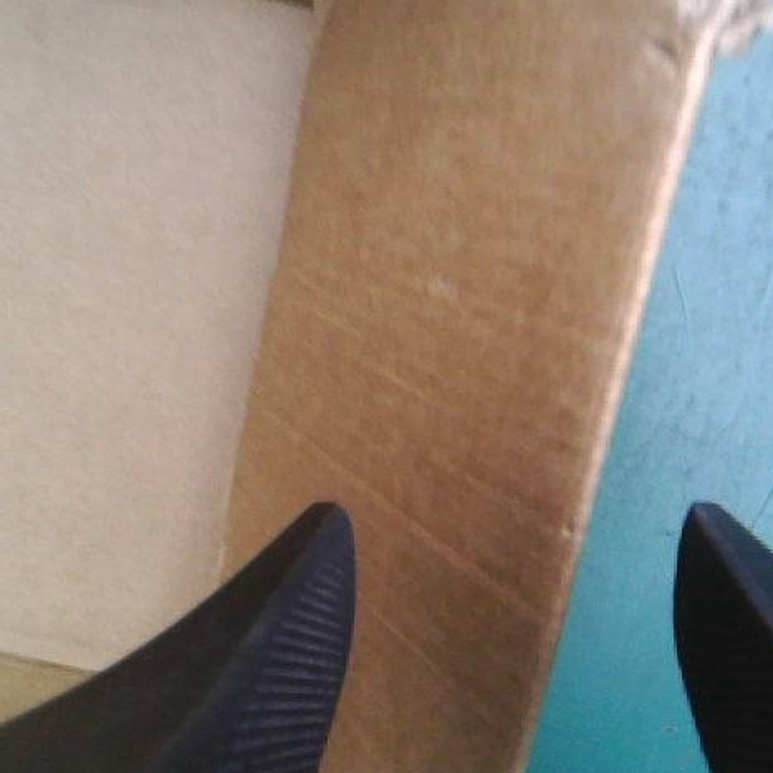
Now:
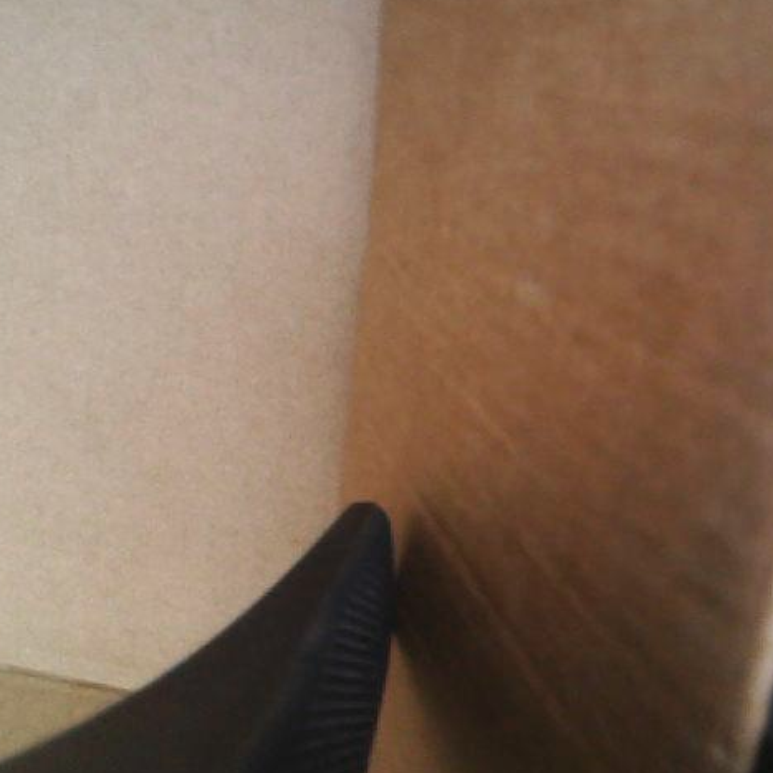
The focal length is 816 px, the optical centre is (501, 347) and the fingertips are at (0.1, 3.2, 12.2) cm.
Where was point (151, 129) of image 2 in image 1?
[133, 176]
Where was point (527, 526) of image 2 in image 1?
[433, 445]
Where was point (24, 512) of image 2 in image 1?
[9, 502]
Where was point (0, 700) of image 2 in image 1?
out of view
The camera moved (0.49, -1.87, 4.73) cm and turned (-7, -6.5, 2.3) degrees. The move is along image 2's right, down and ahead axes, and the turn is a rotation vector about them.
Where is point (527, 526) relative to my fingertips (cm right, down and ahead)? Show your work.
Match in image 1: (433, 445)
Lens distortion: small
Without the rotation = (433, 445) rotated by (7, 6.5, -2.3) degrees = (528, 345)
Disparity in y = 345 - 526 = -181 px
Pixels from centre = 345 - 347 = -2 px
Depth = (focal length × move down - pixels from centre × move ahead) / disparity = (816 × (-1.87) - (-2) × 4.73) / (-181) = (-1525.92 - (-9.46)) / (-181) = -1516.46 / (-181) = 8.4 cm
Right of the camera = (x - centre x) × depth / focal length = (527 - 501) × 8.4 / 816 = 0.3 cm
Down from the camera = (y - centre y) × depth / focal length = (526 - 347) × 8.4 / 816 = 1.8 cm
Offset = (right, down, depth) - fingertips = (0.3, 1.8, 8.4) - (0.1, 3.2, 12.2) = (0.2, -1.4, -3.8) cm
Would closing now pinch that exact spot? no
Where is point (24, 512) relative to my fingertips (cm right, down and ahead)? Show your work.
Match in image 1: (9, 502)
Lens distortion: small
Without the rotation = (9, 502) rotated by (7, 6.5, -2.3) degrees = (138, 411)
Disparity in x = 138 - 24 = 114 px
Pixels from centre = 138 - 501 = -363 px
Depth = (focal length × move right - pixels from centre × move ahead) / disparity = (816 × 0.49 - (-363) × 4.73) / 114 = (399.84 - (-1716.99)) / 114 = 2116.83 / 114 = 18.6 cm
Right of the camera = (x - centre x) × depth / focal length = (24 - 501) × 18.6 / 816 = -10.9 cm
Down from the camera = (y - centre y) × depth / focal length = (512 - 347) × 18.6 / 816 = 3.8 cm
Offset = (right, down, depth) - fingertips = (-10.9, 3.8, 18.6) - (0.1, 3.2, 12.2) = (-11.0, 0.6, 6.4) cm
Would closing now pinch that exact spot? no
